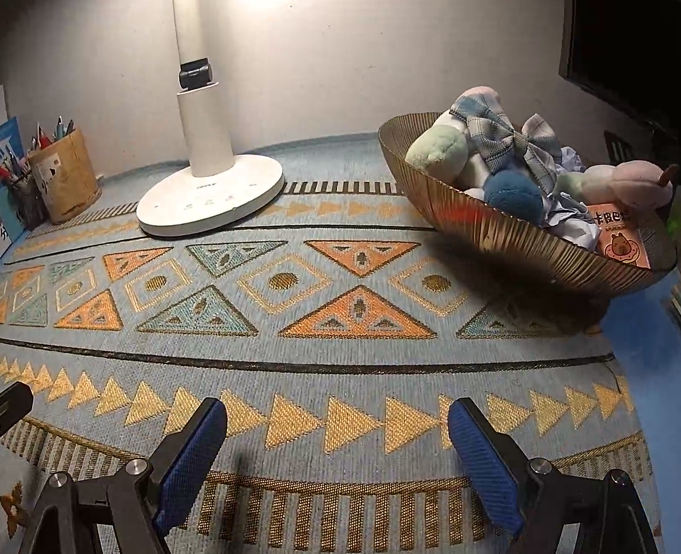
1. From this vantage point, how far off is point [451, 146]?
Its depth is about 159 millimetres.
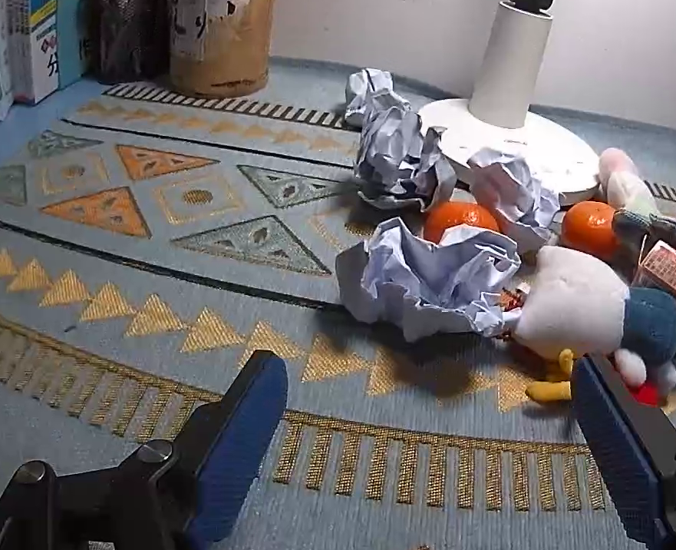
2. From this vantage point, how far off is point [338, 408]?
Its depth is about 177 millimetres.
